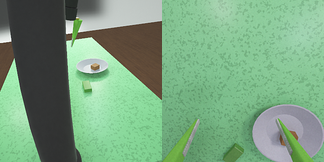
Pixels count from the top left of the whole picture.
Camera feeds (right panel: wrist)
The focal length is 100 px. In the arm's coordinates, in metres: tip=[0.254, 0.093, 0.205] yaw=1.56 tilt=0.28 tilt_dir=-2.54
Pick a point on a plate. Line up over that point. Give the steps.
Plate: pixel (294, 123)
Going straight down, the gripper lands at: (245, 93)
Offset right in the image ~ 0.116 m
Offset up in the image ~ -0.068 m
Image right, in the arm's axes = (cos(yaw), sin(yaw)) = (cos(1.56), sin(1.56)) = (0.011, 1.000)
Image up, in the arm's axes = (-sin(yaw), cos(yaw)) = (-1.000, 0.011)
Move = offset right * image right + offset up * image up = 0.116 * (0.011, 1.000) + (-0.068) * (-1.000, 0.011) = (0.069, 0.115) m
Goal = tip + move = (0.254, 0.093) + (0.069, 0.115) = (0.323, 0.208) m
Length of the move = sqrt(0.069**2 + 0.115**2) = 0.134 m
Already lined up (within 0.02 m)? 0.134 >= 0.02, so no
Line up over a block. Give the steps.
Block: pixel (233, 153)
Going straight down, the gripper lands at: (245, 93)
Offset right in the image ~ -0.029 m
Offset up in the image ~ -0.164 m
Image right, in the arm's axes = (cos(yaw), sin(yaw)) = (cos(1.56), sin(1.56)) = (0.011, 1.000)
Image up, in the arm's axes = (-sin(yaw), cos(yaw)) = (-1.000, 0.011)
Move = offset right * image right + offset up * image up = -0.029 * (0.011, 1.000) + (-0.164) * (-1.000, 0.011) = (0.164, -0.031) m
Goal = tip + move = (0.254, 0.093) + (0.164, -0.031) = (0.418, 0.062) m
Length of the move = sqrt(0.164**2 + (-0.031)**2) = 0.167 m
Already lined up (within 0.02 m)? 0.167 >= 0.02, so no
